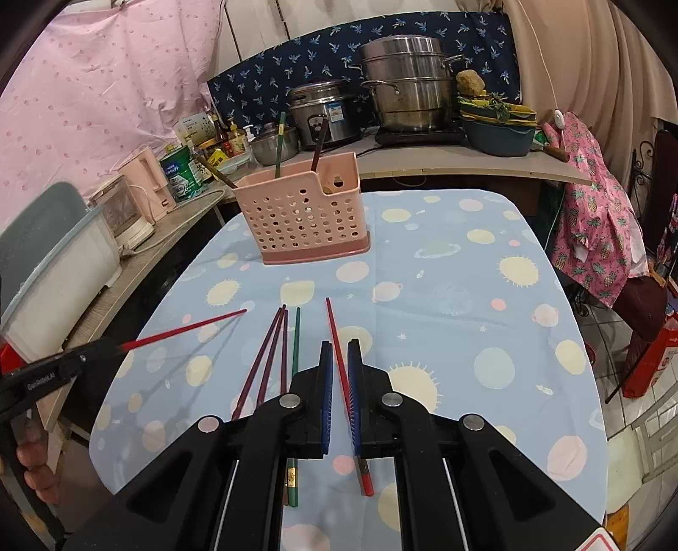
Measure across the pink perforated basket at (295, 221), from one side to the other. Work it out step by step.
True size ≈ 16.0 cm
Edges: (293, 163), (311, 261)
Size in the image = sqrt((311 - 293)^2 + (261 - 163)^2) = 100 px
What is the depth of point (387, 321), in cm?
30.3
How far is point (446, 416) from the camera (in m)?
0.206
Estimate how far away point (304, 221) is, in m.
0.377
